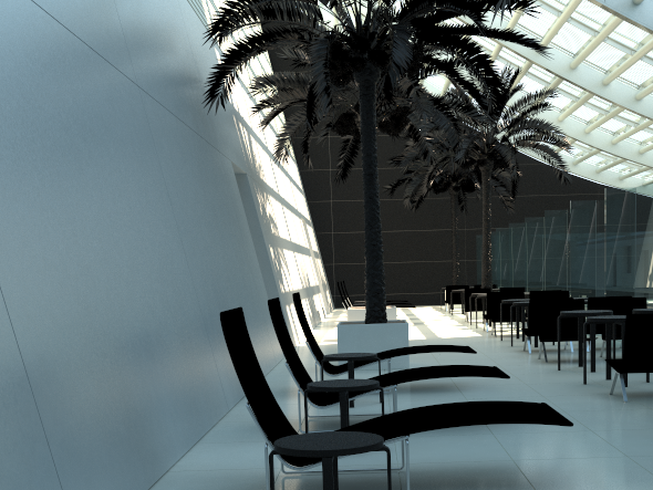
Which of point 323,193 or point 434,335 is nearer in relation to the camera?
point 434,335

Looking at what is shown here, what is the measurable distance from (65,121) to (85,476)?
2.71 meters

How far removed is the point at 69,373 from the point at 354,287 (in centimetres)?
3344

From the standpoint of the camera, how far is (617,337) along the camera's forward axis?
13373mm

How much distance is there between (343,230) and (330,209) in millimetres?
967

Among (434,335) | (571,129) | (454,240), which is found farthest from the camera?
(454,240)

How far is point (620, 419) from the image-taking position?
8.25 meters

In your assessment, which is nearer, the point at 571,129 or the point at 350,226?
the point at 571,129

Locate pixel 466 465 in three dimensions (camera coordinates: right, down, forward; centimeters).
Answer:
(97, 152, 653)

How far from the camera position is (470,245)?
3851 cm

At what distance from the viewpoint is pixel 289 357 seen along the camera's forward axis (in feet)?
27.3

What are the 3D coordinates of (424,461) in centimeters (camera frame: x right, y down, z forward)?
(69, 154, 671)

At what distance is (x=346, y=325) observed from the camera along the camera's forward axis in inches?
531

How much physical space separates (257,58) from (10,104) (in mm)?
25658

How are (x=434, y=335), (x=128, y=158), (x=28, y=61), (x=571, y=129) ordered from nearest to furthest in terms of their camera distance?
(x=28, y=61) < (x=128, y=158) < (x=434, y=335) < (x=571, y=129)

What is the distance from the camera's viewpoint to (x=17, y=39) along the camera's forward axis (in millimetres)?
6280

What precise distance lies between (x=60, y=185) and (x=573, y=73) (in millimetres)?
21666

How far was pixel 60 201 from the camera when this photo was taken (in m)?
6.14

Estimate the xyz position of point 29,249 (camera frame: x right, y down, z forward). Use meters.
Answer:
(-1.58, 0.04, 5.33)

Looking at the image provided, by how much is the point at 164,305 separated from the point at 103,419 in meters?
2.55

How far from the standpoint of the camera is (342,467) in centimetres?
664

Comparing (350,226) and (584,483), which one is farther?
(350,226)

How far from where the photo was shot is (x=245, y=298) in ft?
43.4
